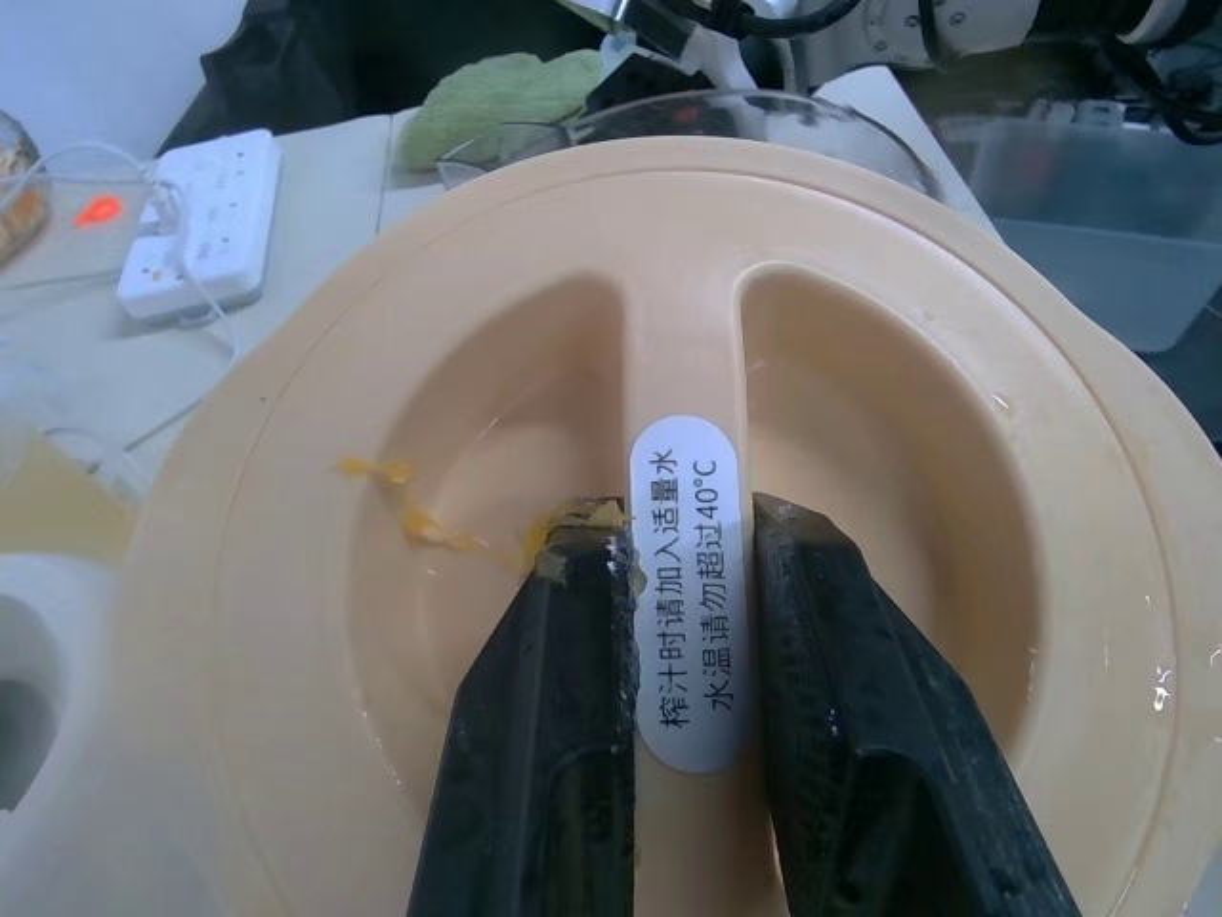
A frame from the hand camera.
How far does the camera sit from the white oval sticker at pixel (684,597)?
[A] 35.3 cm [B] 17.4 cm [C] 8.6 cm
C
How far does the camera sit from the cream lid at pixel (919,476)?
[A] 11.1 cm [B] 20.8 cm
A
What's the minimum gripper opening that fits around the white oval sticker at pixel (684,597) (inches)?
0.5 in.
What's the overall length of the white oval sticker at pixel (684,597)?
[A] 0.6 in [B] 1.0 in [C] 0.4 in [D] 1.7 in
D
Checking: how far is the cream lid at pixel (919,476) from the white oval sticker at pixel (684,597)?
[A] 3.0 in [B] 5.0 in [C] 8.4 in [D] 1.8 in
D
